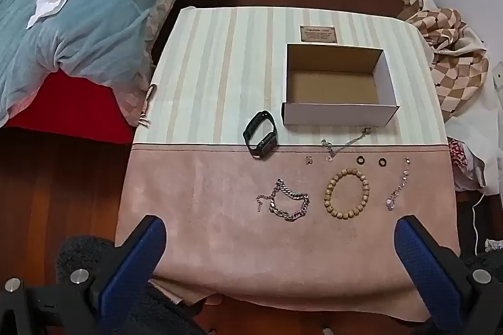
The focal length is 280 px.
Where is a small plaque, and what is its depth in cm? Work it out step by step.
Position in the image: (319, 34)
Endpoints: (300, 33), (336, 35)
Apparent size = sqrt((336 - 300)**2 + (35 - 33)**2) = 36 px
Actual size ~ 7.6 cm
Depth = focal length * actual size / apparent size = 280 * 7.6 / 36 = 59.1 cm
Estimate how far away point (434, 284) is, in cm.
7.3
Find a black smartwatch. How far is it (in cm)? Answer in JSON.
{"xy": [260, 134], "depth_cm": 46.3}
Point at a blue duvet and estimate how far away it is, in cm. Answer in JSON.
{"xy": [64, 9], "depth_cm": 40.1}
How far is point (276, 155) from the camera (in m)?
0.45
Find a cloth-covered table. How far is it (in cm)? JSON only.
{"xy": [209, 227], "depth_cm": 39.6}
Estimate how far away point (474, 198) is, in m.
0.82
